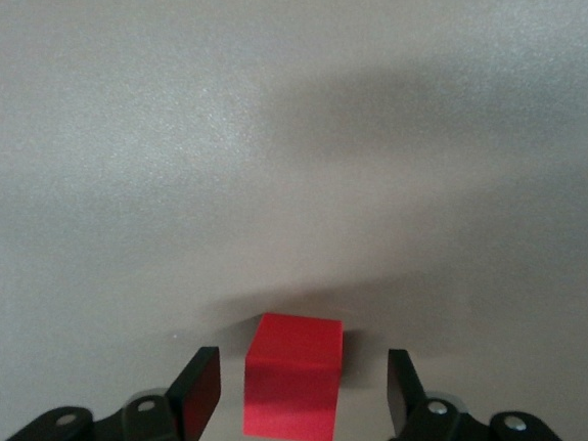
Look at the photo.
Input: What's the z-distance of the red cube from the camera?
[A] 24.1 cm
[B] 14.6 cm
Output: B
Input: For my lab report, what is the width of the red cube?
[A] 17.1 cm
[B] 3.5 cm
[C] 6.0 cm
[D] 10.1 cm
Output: B
